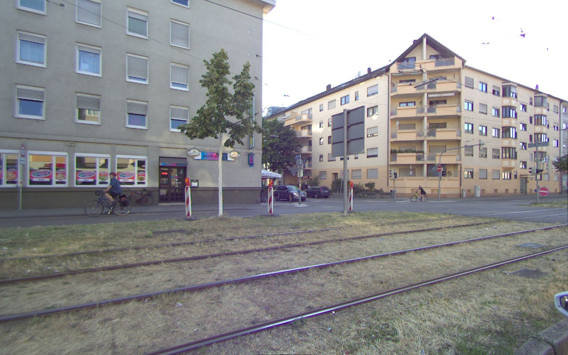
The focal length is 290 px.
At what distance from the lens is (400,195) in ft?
112

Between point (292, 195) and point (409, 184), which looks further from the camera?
point (409, 184)

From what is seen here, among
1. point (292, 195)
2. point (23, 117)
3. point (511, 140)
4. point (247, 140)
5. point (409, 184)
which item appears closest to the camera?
point (23, 117)

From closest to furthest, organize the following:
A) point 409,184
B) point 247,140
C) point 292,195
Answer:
point 247,140, point 292,195, point 409,184

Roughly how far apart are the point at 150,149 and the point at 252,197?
772 cm

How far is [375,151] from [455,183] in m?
10.3

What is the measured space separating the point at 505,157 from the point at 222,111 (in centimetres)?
4515

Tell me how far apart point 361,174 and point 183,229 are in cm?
3623

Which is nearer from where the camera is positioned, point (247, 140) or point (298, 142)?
point (247, 140)

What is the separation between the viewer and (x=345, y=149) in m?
12.2

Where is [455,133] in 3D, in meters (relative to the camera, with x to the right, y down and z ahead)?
(20.08, -5.22, 34.60)

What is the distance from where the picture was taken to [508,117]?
4084cm

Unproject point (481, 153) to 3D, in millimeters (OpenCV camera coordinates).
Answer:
(26495, -3470, 39485)

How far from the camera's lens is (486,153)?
39.4 meters

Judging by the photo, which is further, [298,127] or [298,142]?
[298,127]

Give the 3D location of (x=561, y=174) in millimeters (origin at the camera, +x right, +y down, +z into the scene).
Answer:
(49425, -880, 52260)

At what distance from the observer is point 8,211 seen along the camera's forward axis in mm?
13443

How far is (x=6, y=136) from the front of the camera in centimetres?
1489

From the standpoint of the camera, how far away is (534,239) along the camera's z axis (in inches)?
298

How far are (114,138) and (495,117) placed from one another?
46.2 metres

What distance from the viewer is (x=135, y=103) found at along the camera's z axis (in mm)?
18026

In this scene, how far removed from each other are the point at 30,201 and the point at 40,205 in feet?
1.50

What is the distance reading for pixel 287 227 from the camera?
857 cm
